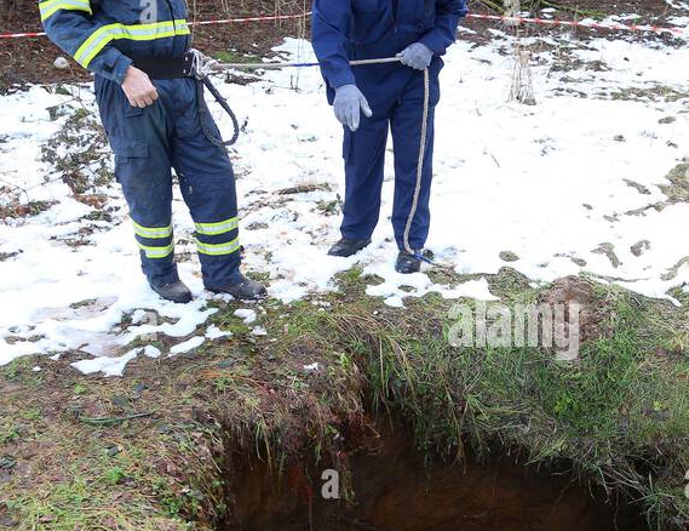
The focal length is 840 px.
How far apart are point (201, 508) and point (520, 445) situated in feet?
4.98

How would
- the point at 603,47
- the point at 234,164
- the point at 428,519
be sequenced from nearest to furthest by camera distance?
the point at 428,519
the point at 234,164
the point at 603,47

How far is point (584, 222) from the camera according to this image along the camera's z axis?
4.94 metres

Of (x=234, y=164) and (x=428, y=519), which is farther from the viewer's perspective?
(x=234, y=164)

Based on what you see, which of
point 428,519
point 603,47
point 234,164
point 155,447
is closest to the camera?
point 155,447

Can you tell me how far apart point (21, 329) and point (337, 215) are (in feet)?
6.00

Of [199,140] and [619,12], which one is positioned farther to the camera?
[619,12]

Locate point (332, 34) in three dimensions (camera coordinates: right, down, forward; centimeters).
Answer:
(-3, -106, 423)

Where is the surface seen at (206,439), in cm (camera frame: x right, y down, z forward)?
(-55, 71, 352)

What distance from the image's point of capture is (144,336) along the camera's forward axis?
414 cm

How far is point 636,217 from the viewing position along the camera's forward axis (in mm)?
4927

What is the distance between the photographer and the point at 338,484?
12.8 ft

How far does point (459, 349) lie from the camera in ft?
13.2

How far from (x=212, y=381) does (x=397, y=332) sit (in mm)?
885

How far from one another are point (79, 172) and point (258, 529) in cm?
295

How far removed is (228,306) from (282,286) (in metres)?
0.31

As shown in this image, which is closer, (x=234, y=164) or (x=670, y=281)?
(x=670, y=281)

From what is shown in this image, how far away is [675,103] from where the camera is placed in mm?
6888

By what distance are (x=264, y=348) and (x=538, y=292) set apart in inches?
54.8

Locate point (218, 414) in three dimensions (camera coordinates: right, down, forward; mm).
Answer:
(-510, 628, 3624)

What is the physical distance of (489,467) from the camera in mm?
4043

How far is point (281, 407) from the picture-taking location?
372 cm

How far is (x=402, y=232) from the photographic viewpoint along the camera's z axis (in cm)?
458
